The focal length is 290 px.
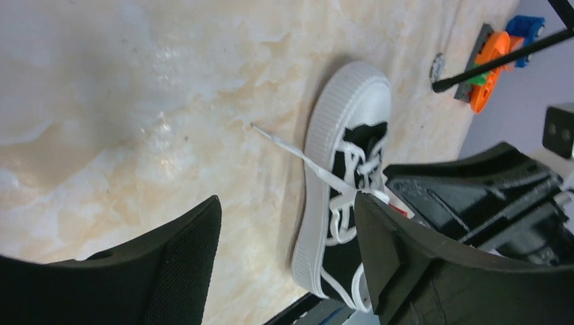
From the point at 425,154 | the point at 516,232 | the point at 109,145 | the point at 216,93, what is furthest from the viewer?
the point at 425,154

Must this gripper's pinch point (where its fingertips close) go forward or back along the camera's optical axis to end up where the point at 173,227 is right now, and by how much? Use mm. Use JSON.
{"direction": "back", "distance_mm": 55}

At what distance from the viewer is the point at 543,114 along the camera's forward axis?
0.623 m

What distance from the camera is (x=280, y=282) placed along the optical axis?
33.4cm

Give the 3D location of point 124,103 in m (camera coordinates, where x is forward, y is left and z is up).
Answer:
(0.149, 0.086, 0.030)

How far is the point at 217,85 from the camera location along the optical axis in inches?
7.19

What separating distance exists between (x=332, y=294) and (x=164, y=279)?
0.258 m

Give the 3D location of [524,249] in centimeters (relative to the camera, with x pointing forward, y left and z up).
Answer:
(25.1, -20.2, -7.5)

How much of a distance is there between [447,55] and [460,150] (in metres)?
0.403

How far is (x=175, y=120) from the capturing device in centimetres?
17.2

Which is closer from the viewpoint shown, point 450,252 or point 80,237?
point 450,252

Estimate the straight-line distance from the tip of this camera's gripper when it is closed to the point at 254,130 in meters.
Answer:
0.086

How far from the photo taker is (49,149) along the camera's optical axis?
134mm

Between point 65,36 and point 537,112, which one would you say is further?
point 537,112

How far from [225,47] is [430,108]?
0.385 meters

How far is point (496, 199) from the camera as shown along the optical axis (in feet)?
0.781

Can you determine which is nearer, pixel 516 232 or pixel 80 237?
pixel 80 237

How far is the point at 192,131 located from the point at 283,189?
0.113m

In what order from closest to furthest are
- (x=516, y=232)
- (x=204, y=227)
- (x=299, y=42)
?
(x=204, y=227) → (x=299, y=42) → (x=516, y=232)

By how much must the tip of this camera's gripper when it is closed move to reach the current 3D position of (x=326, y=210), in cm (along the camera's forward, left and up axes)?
(11.8, -3.2, -2.4)

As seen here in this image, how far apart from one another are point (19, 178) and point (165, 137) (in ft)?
0.220

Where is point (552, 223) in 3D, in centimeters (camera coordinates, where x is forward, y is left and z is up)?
(24.3, -21.9, -5.1)

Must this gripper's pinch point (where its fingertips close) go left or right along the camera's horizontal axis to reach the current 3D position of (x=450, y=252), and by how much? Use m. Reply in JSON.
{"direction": "right", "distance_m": 0.041}

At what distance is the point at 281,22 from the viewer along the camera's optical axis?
19.8 cm

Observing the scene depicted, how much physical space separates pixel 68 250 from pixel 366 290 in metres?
0.264

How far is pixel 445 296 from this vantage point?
0.062 metres

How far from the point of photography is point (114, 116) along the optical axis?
148 millimetres
